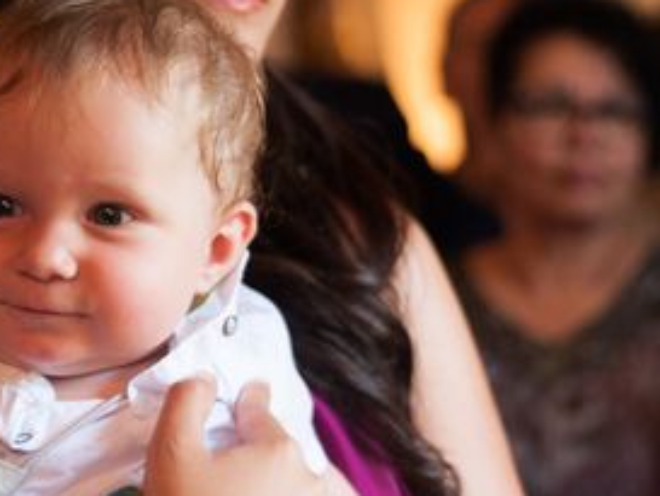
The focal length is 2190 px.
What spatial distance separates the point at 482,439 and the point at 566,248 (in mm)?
1807

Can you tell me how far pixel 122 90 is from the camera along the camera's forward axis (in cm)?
153

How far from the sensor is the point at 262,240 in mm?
1989

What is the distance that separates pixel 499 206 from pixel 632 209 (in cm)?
25

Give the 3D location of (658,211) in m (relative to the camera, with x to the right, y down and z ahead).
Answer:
(0.72, -0.08, 4.80)

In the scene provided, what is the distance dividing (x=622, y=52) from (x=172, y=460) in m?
2.50

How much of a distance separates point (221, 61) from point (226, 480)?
314 mm

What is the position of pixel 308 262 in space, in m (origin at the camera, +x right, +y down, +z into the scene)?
(-0.02, 0.01, 1.96)

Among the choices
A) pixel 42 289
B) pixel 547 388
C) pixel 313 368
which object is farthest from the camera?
pixel 547 388

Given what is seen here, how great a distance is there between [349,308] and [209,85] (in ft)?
1.31

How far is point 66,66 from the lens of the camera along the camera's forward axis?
1519 mm

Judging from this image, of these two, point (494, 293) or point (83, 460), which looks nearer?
point (83, 460)

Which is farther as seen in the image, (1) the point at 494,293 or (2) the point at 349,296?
(1) the point at 494,293

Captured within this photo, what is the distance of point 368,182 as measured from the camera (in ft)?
6.71

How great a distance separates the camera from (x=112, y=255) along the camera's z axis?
1522 mm

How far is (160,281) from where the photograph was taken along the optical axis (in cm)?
154

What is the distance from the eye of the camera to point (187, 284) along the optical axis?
1573mm

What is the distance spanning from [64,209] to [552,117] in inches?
92.7

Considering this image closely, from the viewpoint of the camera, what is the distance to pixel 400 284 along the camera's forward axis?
1996 mm

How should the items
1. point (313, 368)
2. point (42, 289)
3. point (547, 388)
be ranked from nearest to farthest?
point (42, 289) → point (313, 368) → point (547, 388)

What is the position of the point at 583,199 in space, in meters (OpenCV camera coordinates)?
(0.44, -0.08, 3.78)

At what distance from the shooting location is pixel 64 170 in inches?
59.7

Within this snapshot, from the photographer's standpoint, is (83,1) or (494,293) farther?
(494,293)
